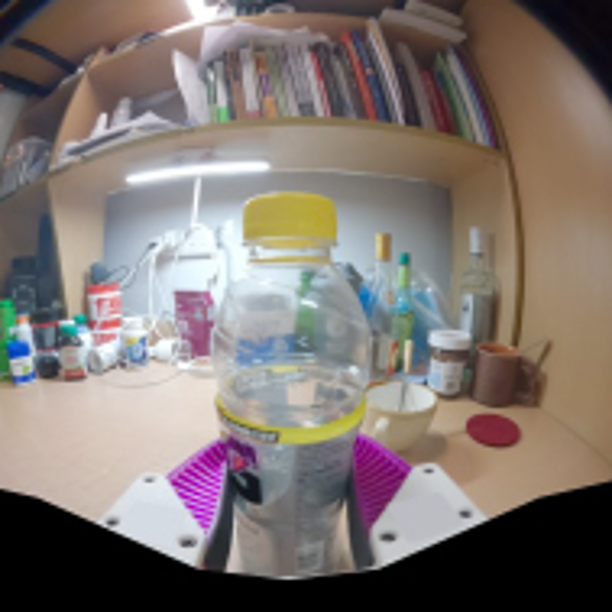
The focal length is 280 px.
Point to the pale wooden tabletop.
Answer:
(56, 442)

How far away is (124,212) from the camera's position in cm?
71.7

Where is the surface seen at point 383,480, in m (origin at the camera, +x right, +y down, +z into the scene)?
(0.031, 0.066, 0.091)

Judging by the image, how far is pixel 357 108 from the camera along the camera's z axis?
1.445 ft

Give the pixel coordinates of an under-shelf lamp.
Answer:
(199, 173)

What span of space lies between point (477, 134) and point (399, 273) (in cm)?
37.2

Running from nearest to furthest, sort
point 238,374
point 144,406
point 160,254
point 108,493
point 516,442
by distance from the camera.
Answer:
point 238,374
point 108,493
point 516,442
point 144,406
point 160,254

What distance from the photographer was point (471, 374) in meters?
0.45

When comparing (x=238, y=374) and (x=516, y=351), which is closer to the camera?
(x=238, y=374)

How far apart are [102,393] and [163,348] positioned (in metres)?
0.21

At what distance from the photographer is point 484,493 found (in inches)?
7.56

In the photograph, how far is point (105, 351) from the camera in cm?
50.2

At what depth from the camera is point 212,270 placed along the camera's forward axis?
0.79 m

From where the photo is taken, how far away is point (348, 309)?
0.10 m

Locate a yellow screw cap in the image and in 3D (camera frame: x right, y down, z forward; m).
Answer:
(289, 218), at (-0.005, -0.030, 0.094)

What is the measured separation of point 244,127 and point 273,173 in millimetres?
355

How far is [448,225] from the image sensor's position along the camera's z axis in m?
0.76

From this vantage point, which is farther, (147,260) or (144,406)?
(147,260)

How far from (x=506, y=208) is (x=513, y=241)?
0.227 feet

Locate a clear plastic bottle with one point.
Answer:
(293, 357)

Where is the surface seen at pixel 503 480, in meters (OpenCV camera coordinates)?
(0.223, 0.185, 0.202)
